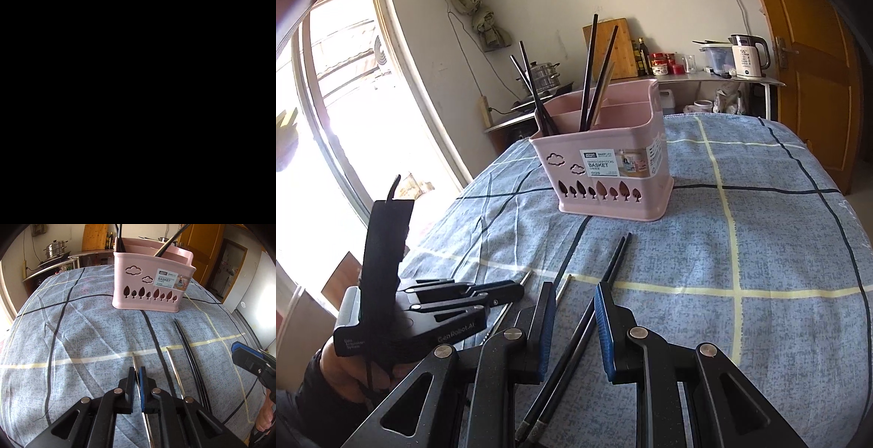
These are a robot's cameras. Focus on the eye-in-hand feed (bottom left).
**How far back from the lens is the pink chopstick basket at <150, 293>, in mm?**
180

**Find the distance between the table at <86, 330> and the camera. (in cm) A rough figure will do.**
15

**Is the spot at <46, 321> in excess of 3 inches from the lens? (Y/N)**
Y.

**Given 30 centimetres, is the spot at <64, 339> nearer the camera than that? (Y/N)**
Y.

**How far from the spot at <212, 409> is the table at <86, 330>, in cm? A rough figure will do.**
23

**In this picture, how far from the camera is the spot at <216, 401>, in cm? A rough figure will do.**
11

